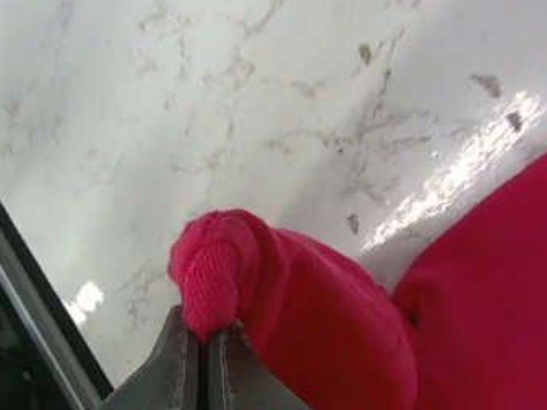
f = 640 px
<question>Is the spot at pixel (x=544, y=72) or is the spot at pixel (x=120, y=316) the farther one from the camera?</question>
<answer>The spot at pixel (x=120, y=316).</answer>
<question>In this picture, how far from the camera is the spot at pixel (x=361, y=88)?</question>
<answer>Around 32.8 cm.</answer>
<question>The spot at pixel (x=471, y=289) — depth?</question>
<answer>Around 28.9 cm.</answer>
<question>From where this photo was taken, how far away is the spot at pixel (x=380, y=230)?</question>
<answer>Around 32.6 cm.</answer>
<question>I want to know how far the spot at pixel (x=484, y=205) is from the camera.</question>
<answer>Around 29.1 cm.</answer>
<question>Tell me how far into the scene the spot at pixel (x=429, y=234) sits, measured from the camera.</question>
<answer>Around 31.3 cm.</answer>
